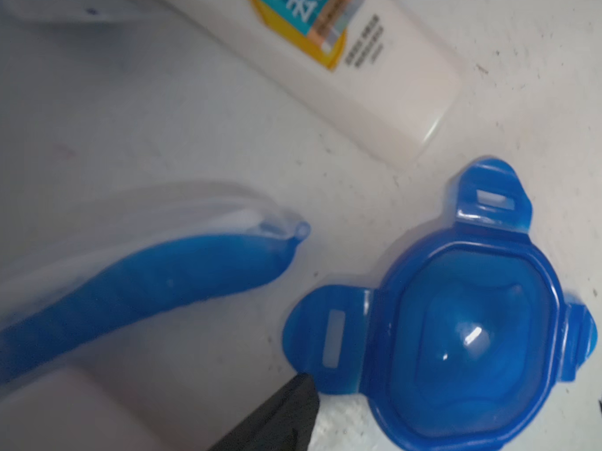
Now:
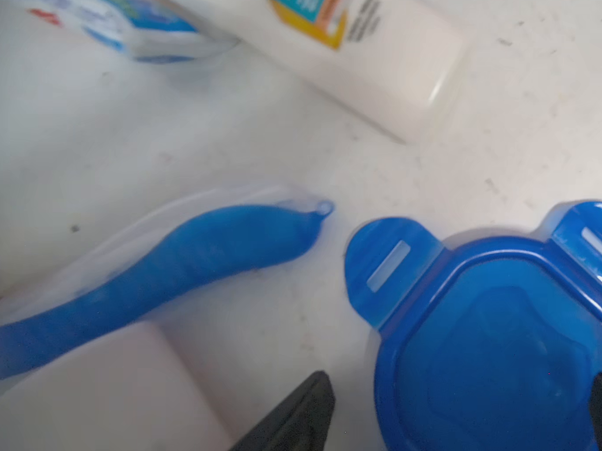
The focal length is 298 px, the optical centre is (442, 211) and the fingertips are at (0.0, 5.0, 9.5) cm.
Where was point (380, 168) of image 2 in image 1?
[356, 185]
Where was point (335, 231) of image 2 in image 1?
[308, 250]
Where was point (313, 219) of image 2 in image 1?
[291, 245]
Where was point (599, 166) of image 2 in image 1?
[548, 195]
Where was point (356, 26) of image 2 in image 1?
[356, 49]
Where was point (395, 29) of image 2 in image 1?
[397, 61]
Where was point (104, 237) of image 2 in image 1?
[10, 257]
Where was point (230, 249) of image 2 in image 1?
[191, 281]
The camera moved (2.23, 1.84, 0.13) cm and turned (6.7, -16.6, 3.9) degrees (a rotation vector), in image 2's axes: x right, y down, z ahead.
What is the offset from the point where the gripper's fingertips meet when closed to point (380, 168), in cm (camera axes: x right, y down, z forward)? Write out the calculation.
Match in image 1: (356, 185)
Lens distortion: small
With the camera's turn undone = (356, 185) rotated by (-6.7, 16.6, -3.9) degrees = (444, 223)
Shift in x = 444 - 380 = 64 px
Pixels from centre = 444 - 442 = 2 px
Depth = (focal length * move right - pixels from centre * move ahead) / shift = (298 * 2.23 - 2 * 0.13) / 64 = (664.54 - 0.26) / 64 = 664.28 / 64 = 10.4 cm
Right of the camera = (x - centre x) * depth / focal length = (380 - 442) * 10.4 / 298 = -2.2 cm
Down from the camera = (y - centre y) * depth / focal length = (168 - 211) * 10.4 / 298 = -1.5 cm
From the fingertips = (right, down, depth) - fingertips = (-2.2, -1.5, 10.4) - (0.0, 5.0, 9.5) = (-2.2, -6.5, 0.9) cm
Between the fingers? no
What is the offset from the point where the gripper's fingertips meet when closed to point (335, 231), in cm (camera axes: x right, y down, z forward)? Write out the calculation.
Match in image 1: (308, 250)
Lens distortion: small
With the camera's turn undone = (308, 250) rotated by (-6.7, 16.6, -3.9) degrees = (404, 287)
Shift in x = 404 - 335 = 69 px
Pixels from centre = 404 - 442 = -38 px
Depth = (focal length * move right - pixels from centre * move ahead) / shift = (298 * 2.23 - (-38) * 0.13) / 69 = (664.54 - (-4.94)) / 69 = 669.48 / 69 = 9.7 cm
Right of the camera = (x - centre x) * depth / focal length = (335 - 442) * 9.7 / 298 = -3.5 cm
Down from the camera = (y - centre y) * depth / focal length = (231 - 211) * 9.7 / 298 = 0.7 cm
From the fingertips = (right, down, depth) - fingertips = (-3.5, 0.7, 9.7) - (0.0, 5.0, 9.5) = (-3.5, -4.3, 0.2) cm
Between the fingers? no
